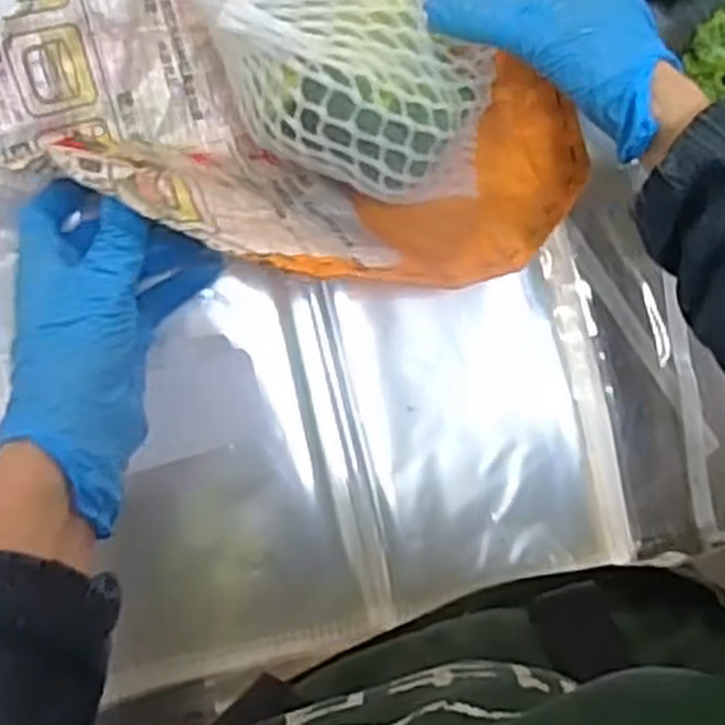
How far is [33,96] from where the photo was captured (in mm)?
490

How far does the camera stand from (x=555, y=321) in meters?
0.56

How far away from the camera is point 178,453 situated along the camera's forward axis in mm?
551

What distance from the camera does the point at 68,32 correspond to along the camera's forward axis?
49.1cm

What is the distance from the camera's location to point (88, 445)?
393mm

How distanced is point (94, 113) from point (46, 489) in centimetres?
22.3

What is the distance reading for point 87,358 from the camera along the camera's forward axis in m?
0.40

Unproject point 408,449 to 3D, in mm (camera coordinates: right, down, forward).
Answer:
(28, 48, 547)

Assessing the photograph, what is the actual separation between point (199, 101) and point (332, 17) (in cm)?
12.6

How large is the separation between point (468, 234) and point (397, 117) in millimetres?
106

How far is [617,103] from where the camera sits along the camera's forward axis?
0.41 metres

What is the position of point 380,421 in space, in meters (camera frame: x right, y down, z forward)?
(0.012, 0.032, 0.547)

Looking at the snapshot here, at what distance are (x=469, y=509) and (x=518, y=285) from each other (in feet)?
0.44

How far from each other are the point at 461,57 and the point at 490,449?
0.733 feet

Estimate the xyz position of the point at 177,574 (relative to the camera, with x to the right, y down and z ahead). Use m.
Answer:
(-0.105, 0.119, 0.563)

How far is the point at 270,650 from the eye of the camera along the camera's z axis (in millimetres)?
555

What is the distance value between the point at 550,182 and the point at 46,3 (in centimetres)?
29.2

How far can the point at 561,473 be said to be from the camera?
1.819ft
